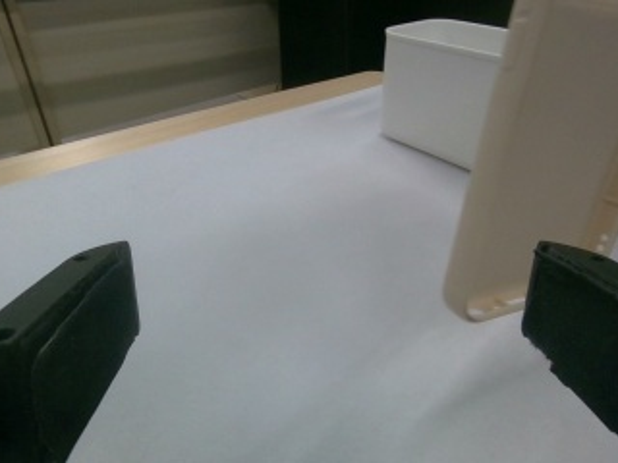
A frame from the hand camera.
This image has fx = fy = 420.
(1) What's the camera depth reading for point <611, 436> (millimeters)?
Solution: It's about 180 mm away.
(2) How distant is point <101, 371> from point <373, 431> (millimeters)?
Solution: Around 132 mm.
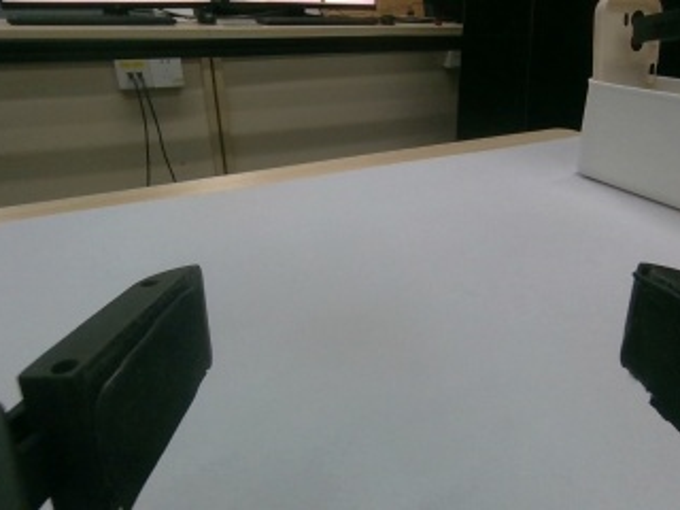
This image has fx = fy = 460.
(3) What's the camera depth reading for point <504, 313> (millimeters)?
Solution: It's about 264 mm away.
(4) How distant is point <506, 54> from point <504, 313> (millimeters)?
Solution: Around 1273 mm.
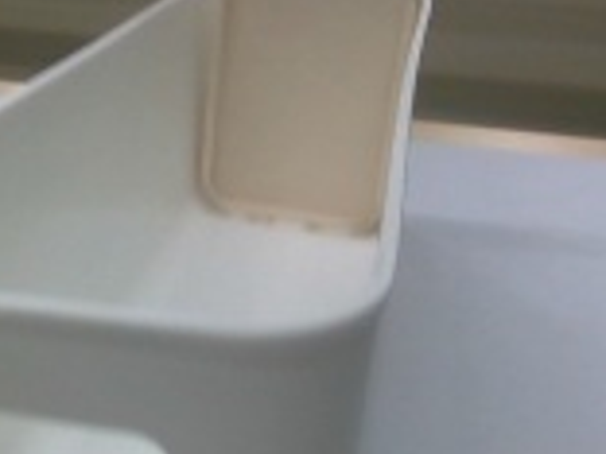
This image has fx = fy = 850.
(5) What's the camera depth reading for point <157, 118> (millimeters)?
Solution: It's about 311 mm away.
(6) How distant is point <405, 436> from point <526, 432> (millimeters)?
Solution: Around 36 mm.
